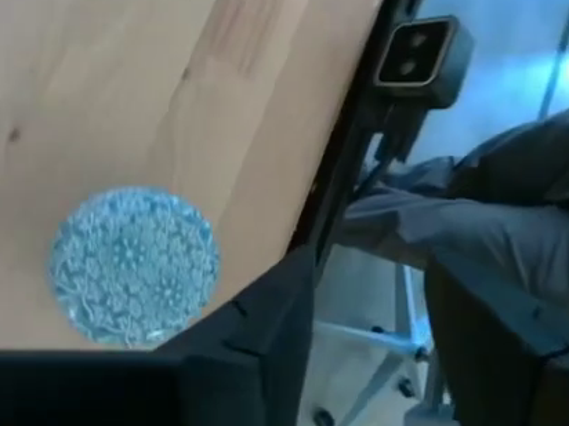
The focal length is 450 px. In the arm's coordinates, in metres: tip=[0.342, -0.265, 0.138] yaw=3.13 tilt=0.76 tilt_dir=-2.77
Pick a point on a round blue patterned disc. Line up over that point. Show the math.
Round blue patterned disc: pixel (134, 266)
Where the gripper would land: (196, 218)
Offset right in the image ≈ -0.025 m
Offset up in the image ≈ -0.015 m
Image right, in the arm's axes = (cos(yaw), sin(yaw)) = (cos(3.13), sin(3.13)) = (-1.000, 0.012)
Image up, in the arm's axes = (-sin(yaw), cos(yaw)) = (-0.012, -1.000)
Move = offset right × image right + offset up × image up = -0.025 × (-1.000, 0.012) + (-0.015) × (-0.012, -1.000) = (0.025, 0.015) m
New position = tip + move = (0.342, -0.265) + (0.025, 0.015) = (0.367, -0.250) m
Distance to move = √(0.025² + 0.015²) = 0.029 m
Already lined up (within 0.02 m)? 0.029 ≥ 0.02, so no
